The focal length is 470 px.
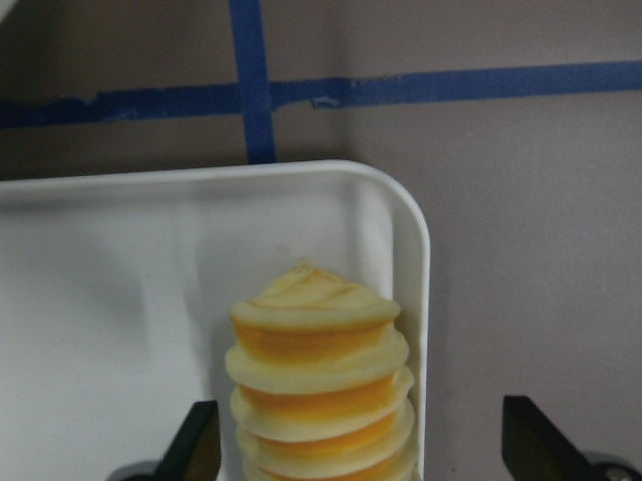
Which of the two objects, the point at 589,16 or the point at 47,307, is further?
the point at 47,307

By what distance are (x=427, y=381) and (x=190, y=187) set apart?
12.5cm

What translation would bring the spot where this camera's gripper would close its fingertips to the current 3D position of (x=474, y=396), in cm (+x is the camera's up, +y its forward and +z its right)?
(-1.0, 4.2, 5.4)

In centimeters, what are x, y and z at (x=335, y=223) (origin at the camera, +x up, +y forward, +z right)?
(0.6, 17.2, 0.5)

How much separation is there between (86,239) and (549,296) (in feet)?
0.589

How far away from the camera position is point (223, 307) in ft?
0.594

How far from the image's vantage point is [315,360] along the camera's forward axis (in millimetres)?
145

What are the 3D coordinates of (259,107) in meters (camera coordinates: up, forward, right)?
(0.045, 0.159, -0.022)

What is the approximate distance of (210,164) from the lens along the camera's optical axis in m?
0.164

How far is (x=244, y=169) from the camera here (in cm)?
15.5

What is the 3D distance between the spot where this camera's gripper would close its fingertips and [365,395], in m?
0.013

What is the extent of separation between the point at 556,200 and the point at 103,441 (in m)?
0.209

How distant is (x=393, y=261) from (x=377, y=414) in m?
0.056

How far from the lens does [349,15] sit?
0.496 ft

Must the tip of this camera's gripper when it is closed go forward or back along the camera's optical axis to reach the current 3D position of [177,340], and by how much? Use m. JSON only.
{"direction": "forward", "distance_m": 0.025}

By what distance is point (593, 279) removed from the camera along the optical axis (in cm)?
18.7

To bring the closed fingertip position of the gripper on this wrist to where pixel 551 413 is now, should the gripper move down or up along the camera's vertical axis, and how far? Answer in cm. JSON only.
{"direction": "down", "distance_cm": 2.0}

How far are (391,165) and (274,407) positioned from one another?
92 mm

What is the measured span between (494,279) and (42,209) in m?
0.170

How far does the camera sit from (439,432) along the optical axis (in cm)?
20.8

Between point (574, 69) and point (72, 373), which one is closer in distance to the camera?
point (574, 69)

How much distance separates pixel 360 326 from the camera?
0.148 m

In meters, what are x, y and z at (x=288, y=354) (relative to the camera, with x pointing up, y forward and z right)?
(-0.036, 0.146, -0.011)

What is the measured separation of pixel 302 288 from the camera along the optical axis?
0.516ft
